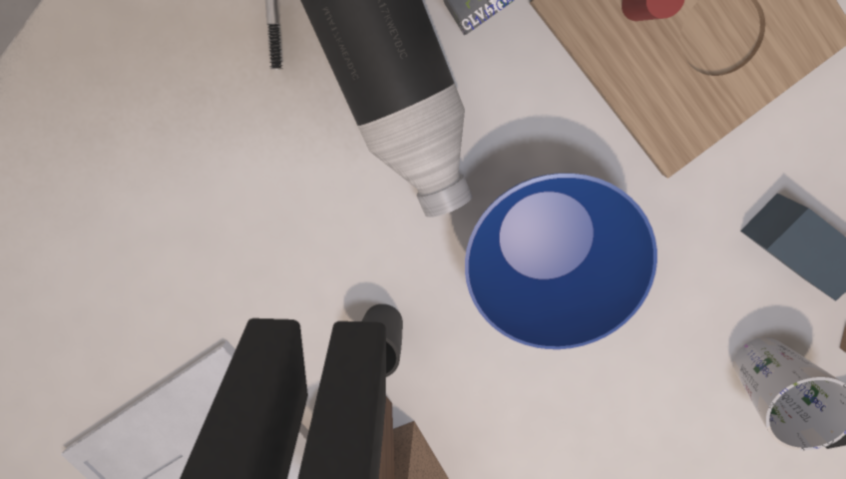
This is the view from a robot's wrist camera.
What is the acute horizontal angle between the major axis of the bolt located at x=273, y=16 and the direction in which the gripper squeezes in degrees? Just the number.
89
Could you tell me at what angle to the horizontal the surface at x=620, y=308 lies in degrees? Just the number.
75
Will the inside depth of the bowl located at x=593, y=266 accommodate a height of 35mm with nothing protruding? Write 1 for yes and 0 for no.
1
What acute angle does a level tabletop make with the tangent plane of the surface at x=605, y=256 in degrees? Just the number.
62
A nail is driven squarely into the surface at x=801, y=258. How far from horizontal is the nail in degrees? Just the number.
90
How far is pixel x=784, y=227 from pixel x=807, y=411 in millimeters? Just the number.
127
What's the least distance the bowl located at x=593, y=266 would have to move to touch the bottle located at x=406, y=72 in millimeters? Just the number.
11
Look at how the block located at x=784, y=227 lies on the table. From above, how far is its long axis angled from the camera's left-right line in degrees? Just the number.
35
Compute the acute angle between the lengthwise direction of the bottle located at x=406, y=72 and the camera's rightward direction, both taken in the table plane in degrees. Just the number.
67
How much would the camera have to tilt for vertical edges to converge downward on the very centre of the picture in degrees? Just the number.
20
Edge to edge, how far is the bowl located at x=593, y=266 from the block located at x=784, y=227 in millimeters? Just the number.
73
